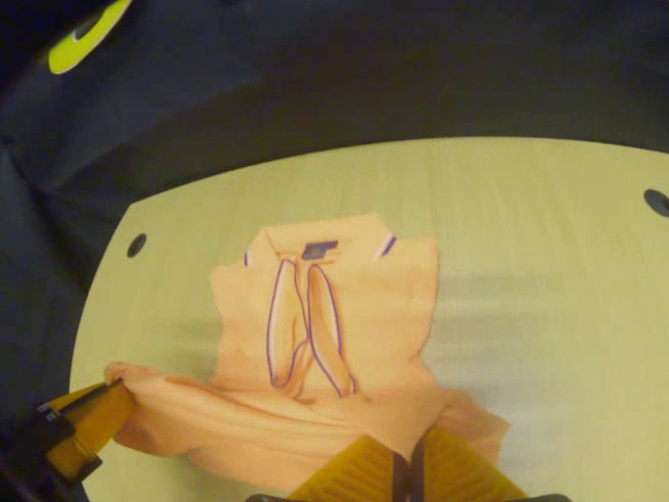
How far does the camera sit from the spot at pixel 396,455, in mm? 98
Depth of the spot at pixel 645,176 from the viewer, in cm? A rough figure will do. 29
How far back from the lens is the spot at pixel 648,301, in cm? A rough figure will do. 20
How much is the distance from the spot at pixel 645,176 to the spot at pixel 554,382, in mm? 405
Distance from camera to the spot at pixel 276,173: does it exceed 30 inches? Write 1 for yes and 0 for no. 0
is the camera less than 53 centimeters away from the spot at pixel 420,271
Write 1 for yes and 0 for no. 1
